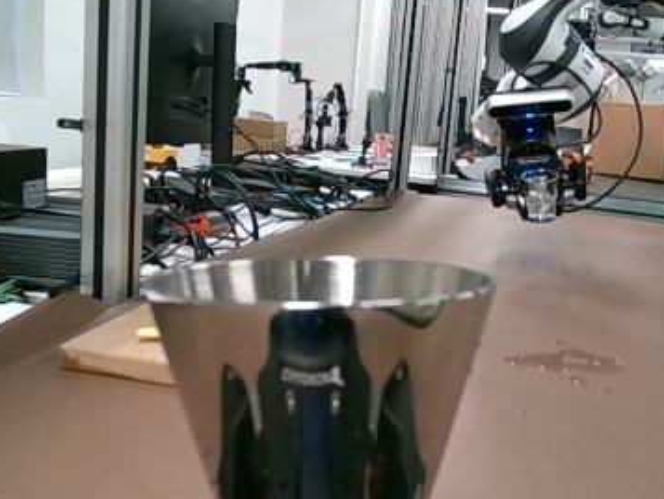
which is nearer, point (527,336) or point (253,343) Point (253,343)
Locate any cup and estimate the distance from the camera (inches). (318,414), 3.3 inches
